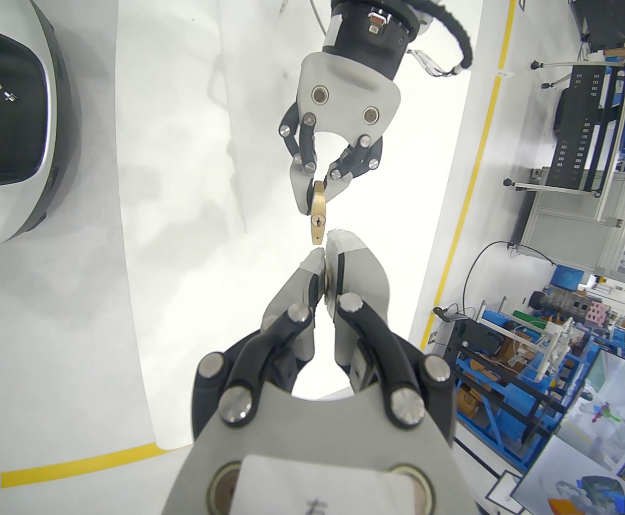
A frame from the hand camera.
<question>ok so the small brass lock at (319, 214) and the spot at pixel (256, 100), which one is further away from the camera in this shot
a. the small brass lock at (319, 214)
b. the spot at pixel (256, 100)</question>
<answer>b.</answer>
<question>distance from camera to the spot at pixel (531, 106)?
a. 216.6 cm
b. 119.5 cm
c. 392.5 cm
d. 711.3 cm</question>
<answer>a.</answer>
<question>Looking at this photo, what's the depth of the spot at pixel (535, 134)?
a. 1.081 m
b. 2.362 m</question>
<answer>b.</answer>
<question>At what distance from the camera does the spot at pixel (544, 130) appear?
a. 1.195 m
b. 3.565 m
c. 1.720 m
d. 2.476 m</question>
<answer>d.</answer>
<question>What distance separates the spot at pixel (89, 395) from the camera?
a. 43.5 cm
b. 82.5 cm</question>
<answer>b.</answer>
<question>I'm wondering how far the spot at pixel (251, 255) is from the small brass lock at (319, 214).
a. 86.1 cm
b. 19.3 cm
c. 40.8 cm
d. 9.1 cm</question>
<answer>b.</answer>
